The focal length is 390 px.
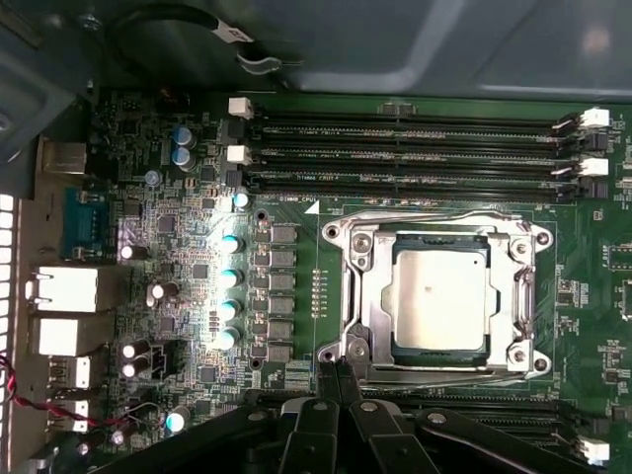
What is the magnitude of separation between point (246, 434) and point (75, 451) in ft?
0.379

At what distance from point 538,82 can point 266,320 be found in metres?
0.154

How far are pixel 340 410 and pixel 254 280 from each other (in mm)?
78

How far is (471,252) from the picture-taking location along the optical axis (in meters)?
0.168

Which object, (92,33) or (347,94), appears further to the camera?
(347,94)

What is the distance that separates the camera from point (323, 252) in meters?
0.175

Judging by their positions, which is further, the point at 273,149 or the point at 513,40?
the point at 273,149

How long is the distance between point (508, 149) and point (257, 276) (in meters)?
0.125

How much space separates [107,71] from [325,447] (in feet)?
0.535

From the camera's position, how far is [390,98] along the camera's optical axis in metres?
0.176

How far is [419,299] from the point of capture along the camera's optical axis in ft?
0.548

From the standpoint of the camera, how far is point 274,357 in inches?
6.60

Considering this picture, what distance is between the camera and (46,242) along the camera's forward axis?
15.5cm

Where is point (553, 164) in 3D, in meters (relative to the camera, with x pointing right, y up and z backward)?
(0.106, 0.035, -0.172)

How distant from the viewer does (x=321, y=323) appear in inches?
6.86

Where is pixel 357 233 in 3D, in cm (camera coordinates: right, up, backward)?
(1.9, 0.5, -17.0)

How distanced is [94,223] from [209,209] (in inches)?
2.00

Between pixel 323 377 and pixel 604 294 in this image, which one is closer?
pixel 323 377

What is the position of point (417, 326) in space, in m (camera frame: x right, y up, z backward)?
(0.044, -0.035, -0.167)

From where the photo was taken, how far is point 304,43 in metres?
0.146

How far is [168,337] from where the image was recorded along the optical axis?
0.576 feet
